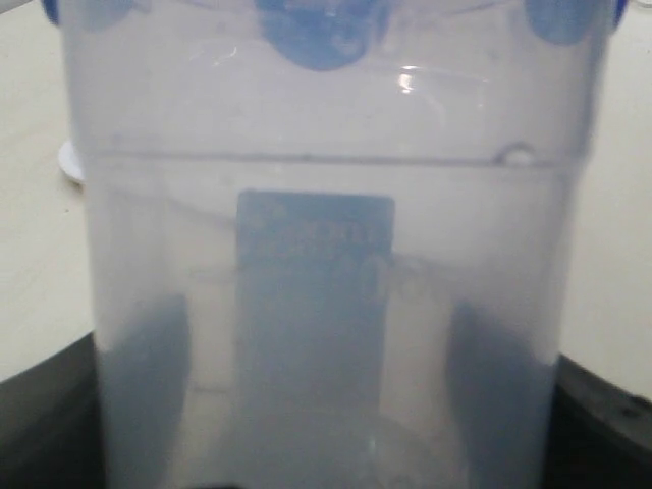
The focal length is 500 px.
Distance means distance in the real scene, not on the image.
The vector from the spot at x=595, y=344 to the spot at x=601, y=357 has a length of 5mm.
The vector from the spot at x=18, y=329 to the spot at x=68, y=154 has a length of 112mm.
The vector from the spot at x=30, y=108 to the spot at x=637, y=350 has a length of 360mm.
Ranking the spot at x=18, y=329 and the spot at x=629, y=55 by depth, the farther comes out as the spot at x=629, y=55.
